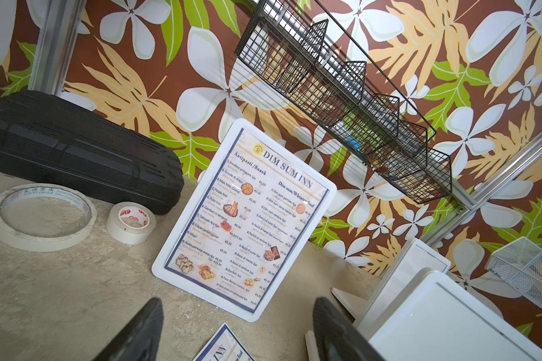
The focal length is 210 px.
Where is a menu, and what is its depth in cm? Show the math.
Pixel: (254, 211)
Edges: (209, 290), (285, 159)
Apparent size = sqrt((285 - 209)**2 + (290 - 159)**2) = 151 px
True size ~ 19.5 cm
Distance = focal length * true size / apparent size = 210 * 19.5 / 151 = 27.1 cm
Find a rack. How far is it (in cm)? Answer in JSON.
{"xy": [284, 49], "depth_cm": 46.9}
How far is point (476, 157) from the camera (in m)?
0.668
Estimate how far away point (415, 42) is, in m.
0.495
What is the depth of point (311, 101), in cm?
53.0
